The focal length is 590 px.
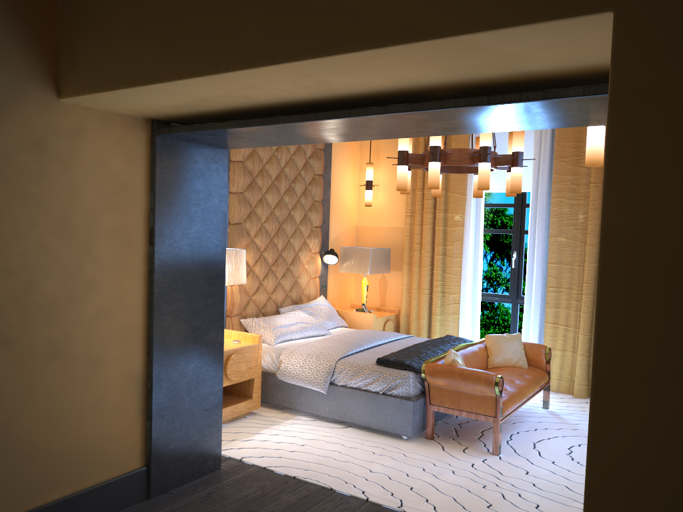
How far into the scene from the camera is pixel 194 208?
3.61 m

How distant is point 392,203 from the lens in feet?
24.0

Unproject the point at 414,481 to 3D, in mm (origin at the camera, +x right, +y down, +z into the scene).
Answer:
(473, 1376, 3827)

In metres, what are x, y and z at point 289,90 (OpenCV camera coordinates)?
(-0.22, -0.76, 2.54)

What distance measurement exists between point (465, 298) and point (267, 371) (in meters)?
2.53

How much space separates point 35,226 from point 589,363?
5223mm

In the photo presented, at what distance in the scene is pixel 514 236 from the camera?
673 cm

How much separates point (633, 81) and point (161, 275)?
2667 millimetres

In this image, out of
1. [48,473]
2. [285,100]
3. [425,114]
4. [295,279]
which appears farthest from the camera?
[295,279]

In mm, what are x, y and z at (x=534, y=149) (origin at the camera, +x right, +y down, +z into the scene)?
(2047, -1260, 6270)

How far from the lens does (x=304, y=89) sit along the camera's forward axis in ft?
8.25

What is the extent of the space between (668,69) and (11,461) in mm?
3062

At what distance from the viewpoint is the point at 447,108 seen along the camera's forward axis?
7.83ft

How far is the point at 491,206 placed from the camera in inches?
271

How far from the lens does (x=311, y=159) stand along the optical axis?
655 cm

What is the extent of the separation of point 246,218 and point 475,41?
4.15m

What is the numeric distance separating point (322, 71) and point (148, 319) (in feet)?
6.23

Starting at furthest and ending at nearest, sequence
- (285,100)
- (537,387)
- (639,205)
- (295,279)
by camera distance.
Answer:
(295,279) > (537,387) > (285,100) > (639,205)

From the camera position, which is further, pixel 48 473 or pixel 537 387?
pixel 537 387

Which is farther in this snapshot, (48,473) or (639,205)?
(48,473)

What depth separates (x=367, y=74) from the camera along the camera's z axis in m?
2.24

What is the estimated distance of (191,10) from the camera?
7.81ft

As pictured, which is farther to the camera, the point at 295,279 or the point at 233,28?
the point at 295,279
